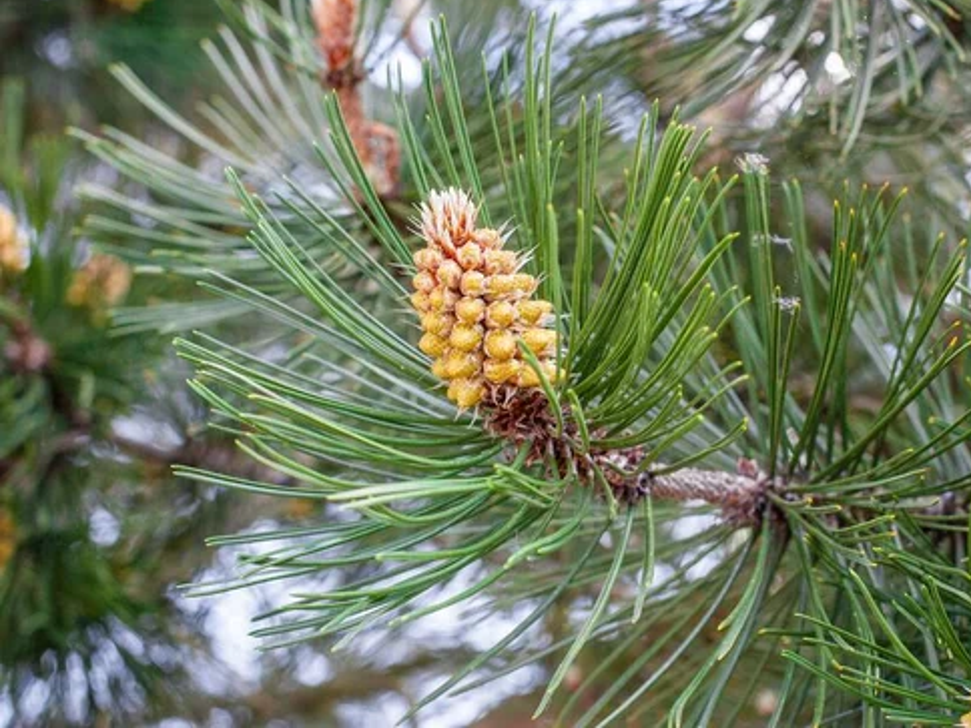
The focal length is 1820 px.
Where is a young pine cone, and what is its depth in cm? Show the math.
Position in the image: (476, 305)
Edge pixels: (438, 193), (504, 388)
Apparent size = sqrt((504 - 438)^2 + (388 - 193)^2) = 206 px
Physical size ≈ 4.2 cm
Depth = focal length * physical size / apparent size = 1820 * 4.2 / 206 = 37.1 cm
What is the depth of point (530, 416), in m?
0.390
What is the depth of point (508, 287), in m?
0.374
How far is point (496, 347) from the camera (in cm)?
36.9
